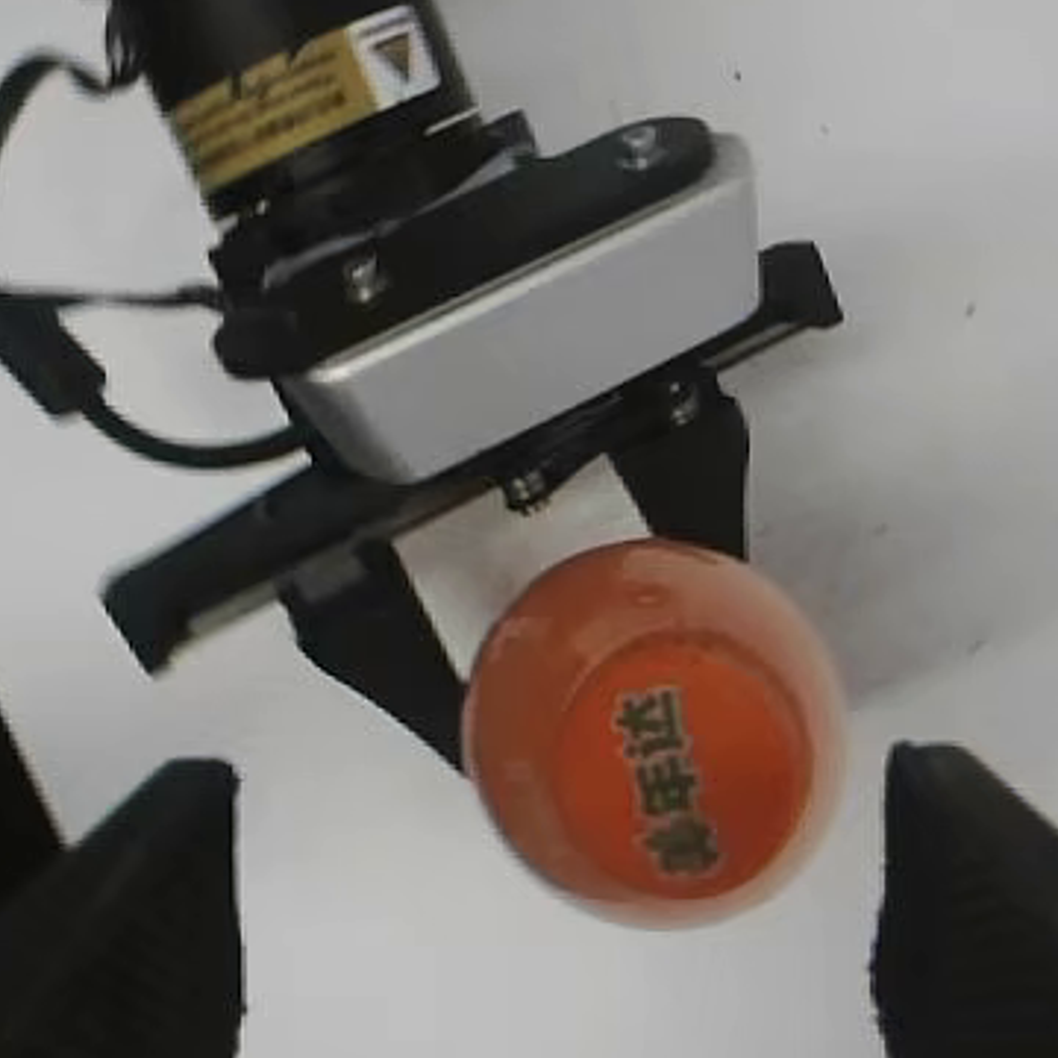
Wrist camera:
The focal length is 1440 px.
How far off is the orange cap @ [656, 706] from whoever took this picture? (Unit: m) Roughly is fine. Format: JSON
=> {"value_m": 0.17}
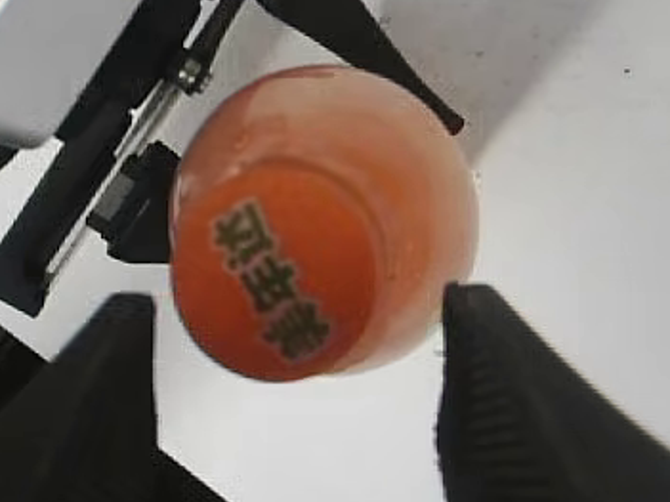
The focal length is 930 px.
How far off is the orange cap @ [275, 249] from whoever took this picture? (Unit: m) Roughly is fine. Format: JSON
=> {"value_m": 0.12}
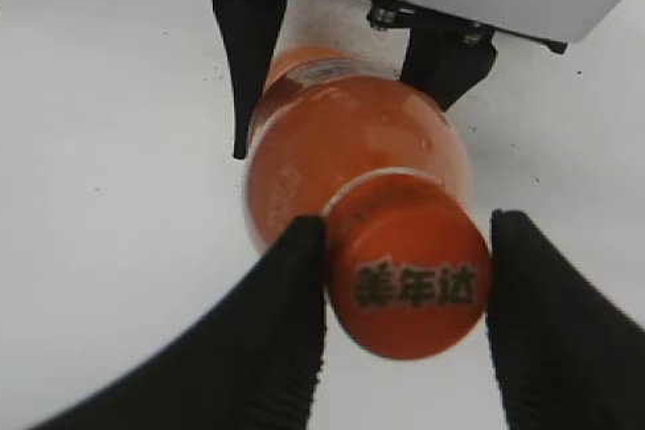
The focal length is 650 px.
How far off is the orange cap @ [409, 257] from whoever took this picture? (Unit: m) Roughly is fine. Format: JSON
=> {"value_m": 0.11}
